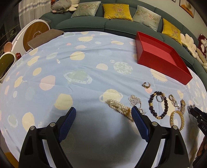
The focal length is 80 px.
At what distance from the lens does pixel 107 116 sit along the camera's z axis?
0.129 meters

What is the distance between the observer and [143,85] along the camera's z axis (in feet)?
0.573

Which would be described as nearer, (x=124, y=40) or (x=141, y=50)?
(x=141, y=50)

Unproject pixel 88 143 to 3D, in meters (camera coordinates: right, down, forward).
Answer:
(-0.024, 0.089, 0.100)

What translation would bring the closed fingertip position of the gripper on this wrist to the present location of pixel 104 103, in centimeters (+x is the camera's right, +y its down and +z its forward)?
(0.0, -0.5, 1.2)

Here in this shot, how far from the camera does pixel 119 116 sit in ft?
0.426

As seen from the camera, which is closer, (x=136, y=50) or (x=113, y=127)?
(x=113, y=127)

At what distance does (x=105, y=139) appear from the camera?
10.7 cm

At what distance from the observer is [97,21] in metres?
0.699

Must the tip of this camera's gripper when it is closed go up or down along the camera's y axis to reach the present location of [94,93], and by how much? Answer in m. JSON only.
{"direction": "up", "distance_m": 0.023}

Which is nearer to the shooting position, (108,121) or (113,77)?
(108,121)

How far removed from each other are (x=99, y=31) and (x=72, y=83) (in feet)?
2.820

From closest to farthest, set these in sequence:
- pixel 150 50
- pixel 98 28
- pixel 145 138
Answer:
pixel 145 138
pixel 150 50
pixel 98 28

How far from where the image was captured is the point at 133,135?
0.112 metres

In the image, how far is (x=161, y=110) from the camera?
0.138 m

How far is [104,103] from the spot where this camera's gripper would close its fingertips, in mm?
13

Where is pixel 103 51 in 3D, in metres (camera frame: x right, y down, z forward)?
(-0.003, -0.117, 0.243)

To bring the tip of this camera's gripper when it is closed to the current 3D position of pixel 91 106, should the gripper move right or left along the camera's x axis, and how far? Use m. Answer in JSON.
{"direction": "left", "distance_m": 0.021}

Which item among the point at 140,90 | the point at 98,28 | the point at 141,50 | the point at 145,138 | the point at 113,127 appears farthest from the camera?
the point at 98,28

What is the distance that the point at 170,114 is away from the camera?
5.21 inches

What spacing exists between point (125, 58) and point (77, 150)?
257mm

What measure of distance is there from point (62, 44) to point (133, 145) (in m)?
0.393

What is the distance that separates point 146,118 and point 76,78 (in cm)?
15.2

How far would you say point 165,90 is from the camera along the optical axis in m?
0.170

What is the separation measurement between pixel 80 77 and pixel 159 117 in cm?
18.9

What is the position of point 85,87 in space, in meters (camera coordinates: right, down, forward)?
(-0.036, 0.001, 0.158)

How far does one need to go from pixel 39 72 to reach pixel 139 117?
26.2 centimetres
